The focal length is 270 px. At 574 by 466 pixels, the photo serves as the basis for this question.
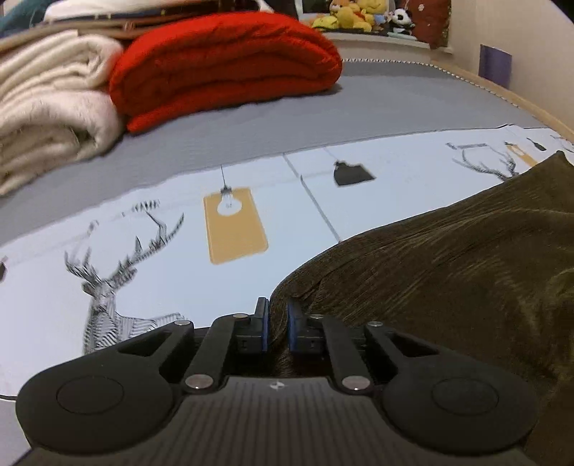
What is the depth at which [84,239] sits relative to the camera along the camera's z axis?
30.2 cm

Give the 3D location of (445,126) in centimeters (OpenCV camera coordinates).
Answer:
(35.9, -24.8, 46.1)

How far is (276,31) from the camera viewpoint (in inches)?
17.96

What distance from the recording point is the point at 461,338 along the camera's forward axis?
15.7 centimetres

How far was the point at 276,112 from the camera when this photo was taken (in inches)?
21.33

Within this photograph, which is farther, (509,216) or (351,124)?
(351,124)

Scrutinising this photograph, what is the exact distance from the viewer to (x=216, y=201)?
1.065 feet

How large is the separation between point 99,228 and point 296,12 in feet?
2.695

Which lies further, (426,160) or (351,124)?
(351,124)

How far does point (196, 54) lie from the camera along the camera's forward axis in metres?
0.456

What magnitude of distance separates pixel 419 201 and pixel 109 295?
1.201 feet

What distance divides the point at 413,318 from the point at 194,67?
614mm

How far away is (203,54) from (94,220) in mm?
410

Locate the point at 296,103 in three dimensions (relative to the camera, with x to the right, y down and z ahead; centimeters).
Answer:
(3.9, -33.0, 58.2)

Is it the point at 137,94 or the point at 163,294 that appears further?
the point at 137,94

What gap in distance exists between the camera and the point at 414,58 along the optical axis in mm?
1036

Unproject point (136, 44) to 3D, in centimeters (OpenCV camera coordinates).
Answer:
(-34.7, -47.6, 44.6)

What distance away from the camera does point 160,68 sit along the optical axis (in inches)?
17.86

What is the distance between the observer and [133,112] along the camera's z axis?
1.728 ft

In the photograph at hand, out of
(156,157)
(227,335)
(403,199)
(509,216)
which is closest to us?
(227,335)

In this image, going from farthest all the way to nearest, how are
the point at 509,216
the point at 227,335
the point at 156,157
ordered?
the point at 156,157
the point at 509,216
the point at 227,335

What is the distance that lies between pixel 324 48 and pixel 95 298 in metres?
0.688

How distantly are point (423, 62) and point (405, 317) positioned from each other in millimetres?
1516
